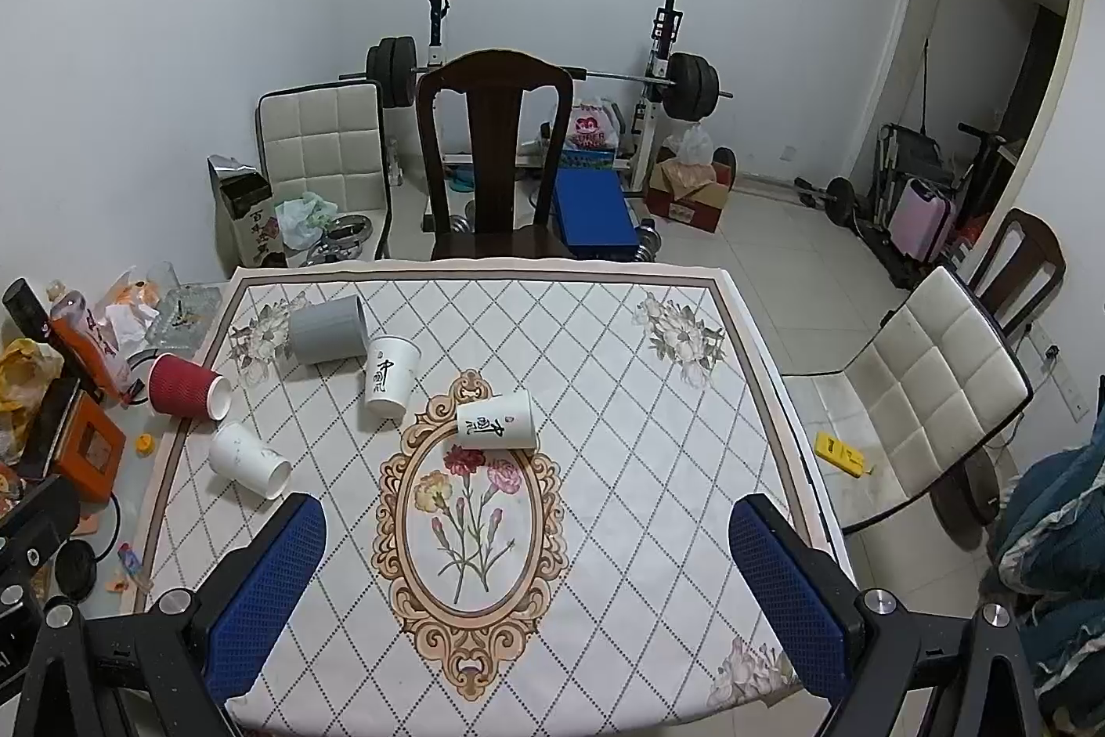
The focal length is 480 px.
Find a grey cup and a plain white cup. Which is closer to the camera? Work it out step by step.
Grey cup: at (328, 329), depth ≈ 60.7 cm
Plain white cup: at (247, 452), depth ≈ 48.8 cm
Depths: 48.8 < 60.7
Closer to the camera: plain white cup
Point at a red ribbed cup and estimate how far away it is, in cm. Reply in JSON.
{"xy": [187, 385], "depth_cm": 53.1}
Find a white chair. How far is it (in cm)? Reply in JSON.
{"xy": [931, 391], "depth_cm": 81.2}
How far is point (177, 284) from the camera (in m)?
0.713
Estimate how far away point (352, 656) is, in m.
0.408
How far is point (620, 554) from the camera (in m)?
0.505
